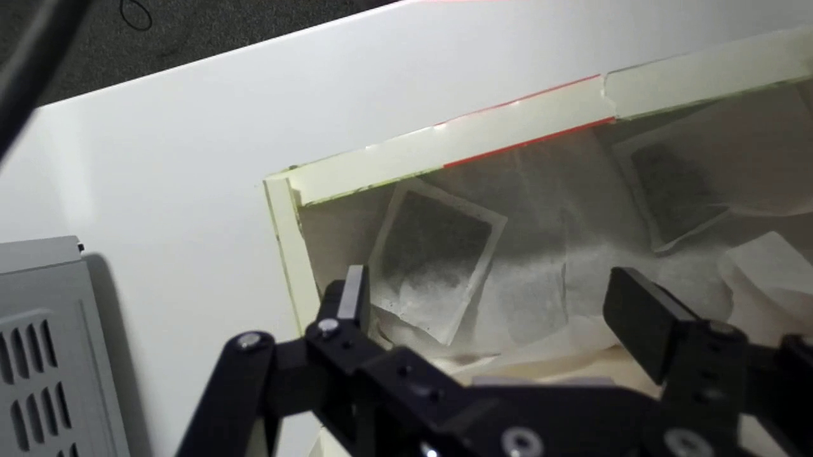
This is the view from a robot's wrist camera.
What's the grasp width for the tea bag @ (438,235)?
roughly 0.064 metres
How far away does the tea bag @ (438,235) sit from the point where this was shot?
Depth: 0.245 metres.
